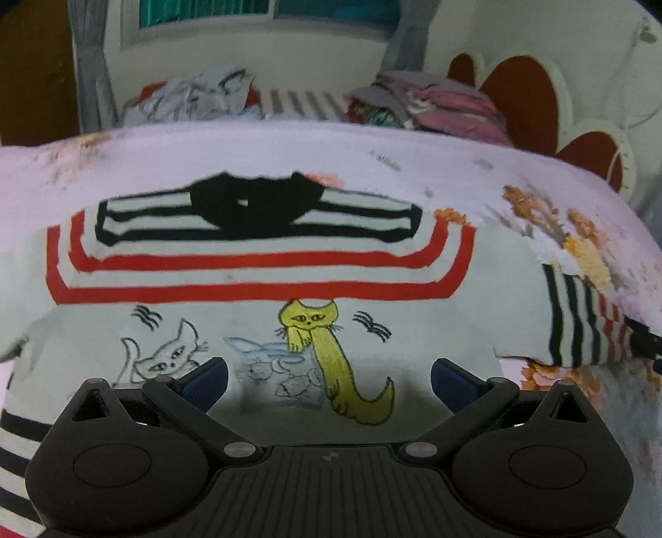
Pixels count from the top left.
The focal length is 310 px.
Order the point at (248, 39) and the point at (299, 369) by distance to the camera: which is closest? the point at (299, 369)
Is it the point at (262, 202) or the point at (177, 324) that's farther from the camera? the point at (262, 202)
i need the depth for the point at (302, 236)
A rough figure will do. about 31 cm
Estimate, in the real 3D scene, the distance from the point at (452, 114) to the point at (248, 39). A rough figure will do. about 123 cm
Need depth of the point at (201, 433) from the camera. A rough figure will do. about 7 cm
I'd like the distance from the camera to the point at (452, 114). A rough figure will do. about 92 cm
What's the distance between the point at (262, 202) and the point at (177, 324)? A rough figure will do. about 17 cm
